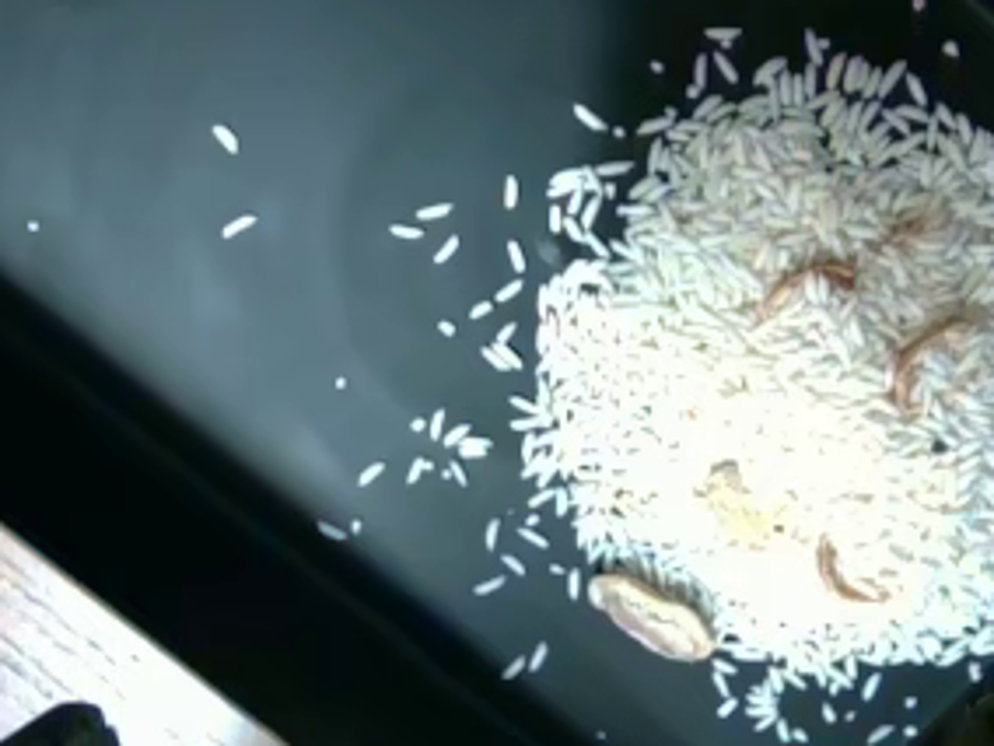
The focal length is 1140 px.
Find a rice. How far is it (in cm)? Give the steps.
Pixel: (747, 439)
Endpoints: (772, 666), (862, 60)
Apparent span = √((862 − 772)² + (666 − 60)²) = 613 px
Physical span ≈ 12.0 cm
Distance from the camera = focal length × physical span / apparent span = 1140 × 12.0 / 613 = 22.3 cm
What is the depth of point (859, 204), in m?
0.210
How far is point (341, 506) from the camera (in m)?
0.229
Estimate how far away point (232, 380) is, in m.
0.224
